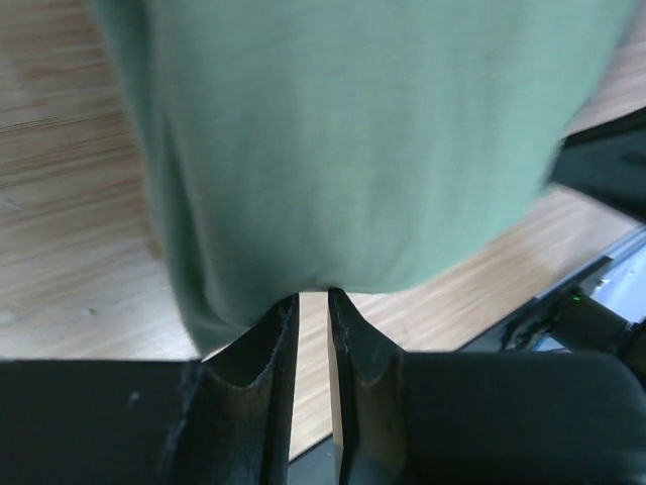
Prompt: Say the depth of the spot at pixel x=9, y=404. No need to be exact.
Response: 31 mm

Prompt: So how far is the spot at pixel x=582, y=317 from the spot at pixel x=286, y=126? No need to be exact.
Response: 438 mm

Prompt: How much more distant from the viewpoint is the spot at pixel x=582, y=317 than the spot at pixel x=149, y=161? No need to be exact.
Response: 317 mm

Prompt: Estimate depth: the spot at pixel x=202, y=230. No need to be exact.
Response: 119 mm

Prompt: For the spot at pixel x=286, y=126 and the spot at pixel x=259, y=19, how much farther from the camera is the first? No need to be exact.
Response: 21 mm

